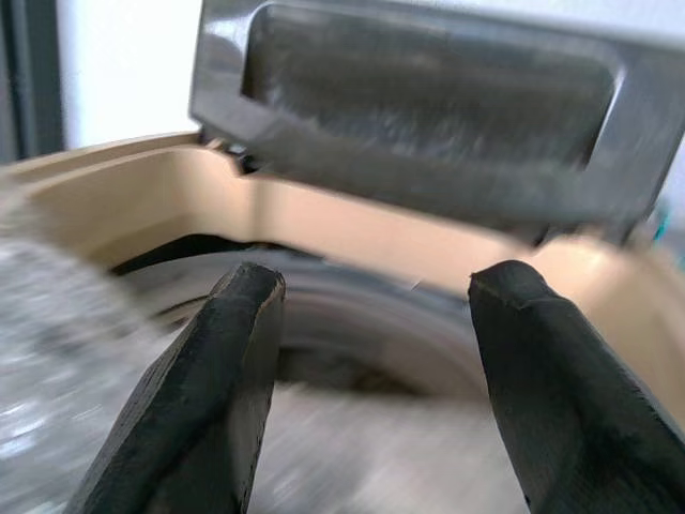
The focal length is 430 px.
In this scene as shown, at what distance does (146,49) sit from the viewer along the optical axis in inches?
24.51

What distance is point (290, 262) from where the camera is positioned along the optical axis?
476 millimetres

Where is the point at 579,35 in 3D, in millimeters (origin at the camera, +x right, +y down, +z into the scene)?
(194, -174, 351)

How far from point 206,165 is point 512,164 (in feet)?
0.975

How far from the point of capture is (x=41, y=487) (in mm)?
113

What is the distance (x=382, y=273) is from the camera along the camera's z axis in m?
0.448

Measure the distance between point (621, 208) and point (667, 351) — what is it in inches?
5.79

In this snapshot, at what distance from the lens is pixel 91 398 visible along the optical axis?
0.127 meters

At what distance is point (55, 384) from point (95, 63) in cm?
68.2

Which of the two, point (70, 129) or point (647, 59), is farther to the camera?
point (70, 129)

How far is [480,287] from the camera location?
0.095 metres

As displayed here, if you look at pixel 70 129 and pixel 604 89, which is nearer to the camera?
pixel 604 89

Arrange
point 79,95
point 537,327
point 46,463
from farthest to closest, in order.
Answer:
point 79,95
point 46,463
point 537,327

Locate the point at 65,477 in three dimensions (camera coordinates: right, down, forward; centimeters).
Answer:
(-7.2, 6.0, 11.4)

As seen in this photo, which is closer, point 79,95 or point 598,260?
point 598,260

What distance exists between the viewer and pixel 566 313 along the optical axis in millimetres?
72

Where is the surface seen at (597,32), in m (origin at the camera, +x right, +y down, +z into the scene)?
(0.207, -0.175, 0.349)

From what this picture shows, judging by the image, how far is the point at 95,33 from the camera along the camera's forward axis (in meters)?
0.641

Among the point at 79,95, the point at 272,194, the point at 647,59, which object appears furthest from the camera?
the point at 79,95

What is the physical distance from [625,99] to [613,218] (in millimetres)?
97

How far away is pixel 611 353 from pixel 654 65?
376mm

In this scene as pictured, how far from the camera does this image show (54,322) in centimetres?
15.0

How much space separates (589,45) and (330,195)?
0.254 m
